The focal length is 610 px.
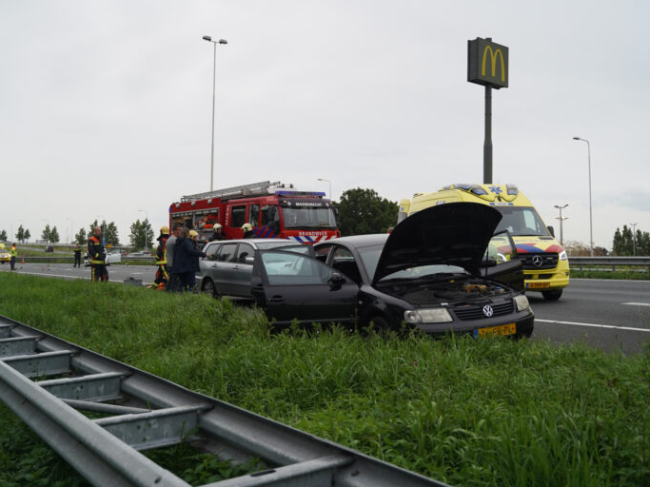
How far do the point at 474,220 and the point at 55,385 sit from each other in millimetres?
4556

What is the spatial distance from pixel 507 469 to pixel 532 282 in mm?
10476

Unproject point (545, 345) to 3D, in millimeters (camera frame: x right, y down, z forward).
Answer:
(2067, 958, 5659)

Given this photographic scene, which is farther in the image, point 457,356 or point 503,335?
point 503,335

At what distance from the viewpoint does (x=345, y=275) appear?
7215 millimetres

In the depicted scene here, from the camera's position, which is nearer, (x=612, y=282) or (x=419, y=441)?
(x=419, y=441)

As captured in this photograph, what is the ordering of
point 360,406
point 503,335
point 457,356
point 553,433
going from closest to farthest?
point 553,433 → point 360,406 → point 457,356 → point 503,335

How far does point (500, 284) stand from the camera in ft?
22.9

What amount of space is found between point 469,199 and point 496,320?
7537 millimetres

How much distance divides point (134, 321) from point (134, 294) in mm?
3992

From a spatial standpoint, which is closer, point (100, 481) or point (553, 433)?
point (100, 481)

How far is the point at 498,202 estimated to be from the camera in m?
13.5

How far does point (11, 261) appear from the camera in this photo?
41546mm

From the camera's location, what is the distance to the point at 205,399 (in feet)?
10.6

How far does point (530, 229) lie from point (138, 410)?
37.6ft

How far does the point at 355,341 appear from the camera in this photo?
224 inches

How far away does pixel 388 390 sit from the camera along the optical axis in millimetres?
4348

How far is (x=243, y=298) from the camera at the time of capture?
38.8 feet

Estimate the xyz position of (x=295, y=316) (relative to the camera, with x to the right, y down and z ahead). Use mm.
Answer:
(-320, 793, 6628)

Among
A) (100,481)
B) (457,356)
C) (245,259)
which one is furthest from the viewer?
(245,259)

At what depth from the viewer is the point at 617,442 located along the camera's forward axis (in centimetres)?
293

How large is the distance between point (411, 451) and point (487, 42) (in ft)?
65.4

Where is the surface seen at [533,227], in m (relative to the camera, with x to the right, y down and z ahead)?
(4.62, -0.35, 13.41)
